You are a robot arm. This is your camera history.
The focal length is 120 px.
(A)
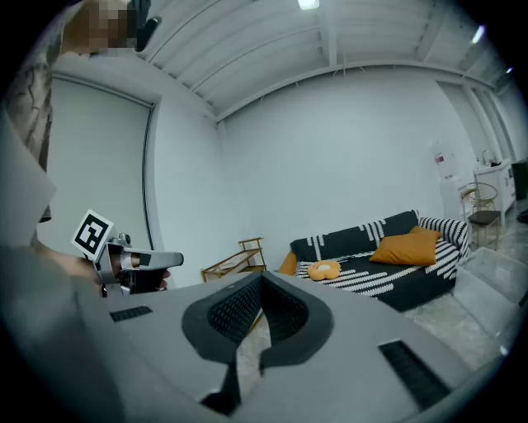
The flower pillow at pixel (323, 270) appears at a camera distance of 97 cm.
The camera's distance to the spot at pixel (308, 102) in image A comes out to 138 cm.
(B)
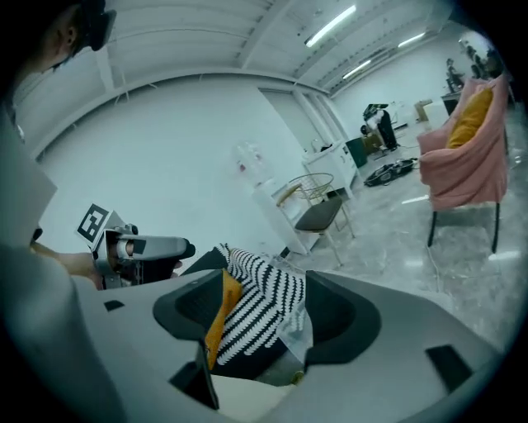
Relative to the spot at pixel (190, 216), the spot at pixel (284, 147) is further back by 78 cm.
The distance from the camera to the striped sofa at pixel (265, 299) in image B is 62 cm.
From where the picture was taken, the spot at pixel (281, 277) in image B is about 61 cm away.
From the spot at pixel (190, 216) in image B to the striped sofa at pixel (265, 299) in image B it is 93 cm.
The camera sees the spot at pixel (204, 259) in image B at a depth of 102 cm.
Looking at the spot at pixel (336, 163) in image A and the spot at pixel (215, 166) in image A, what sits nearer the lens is the spot at pixel (336, 163) in image A.
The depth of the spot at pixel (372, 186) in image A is 115 cm.
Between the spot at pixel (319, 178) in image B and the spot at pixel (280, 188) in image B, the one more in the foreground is the spot at pixel (280, 188) in image B.
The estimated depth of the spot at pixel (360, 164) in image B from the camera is 256 cm.
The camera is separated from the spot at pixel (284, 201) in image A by 156 cm.
